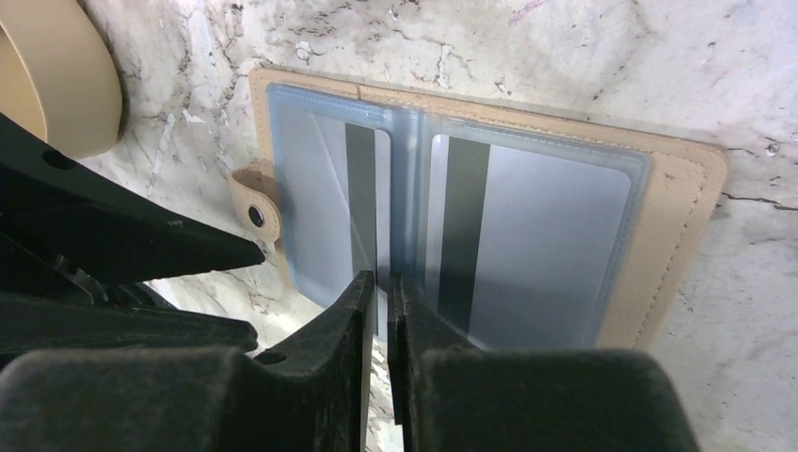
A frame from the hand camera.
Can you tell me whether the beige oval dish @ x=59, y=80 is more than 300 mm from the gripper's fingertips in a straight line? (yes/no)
no
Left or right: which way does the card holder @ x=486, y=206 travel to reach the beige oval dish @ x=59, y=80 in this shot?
left
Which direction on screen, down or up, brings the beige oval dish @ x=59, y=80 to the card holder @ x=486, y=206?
down
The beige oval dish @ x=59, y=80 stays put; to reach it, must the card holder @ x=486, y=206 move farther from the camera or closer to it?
farther
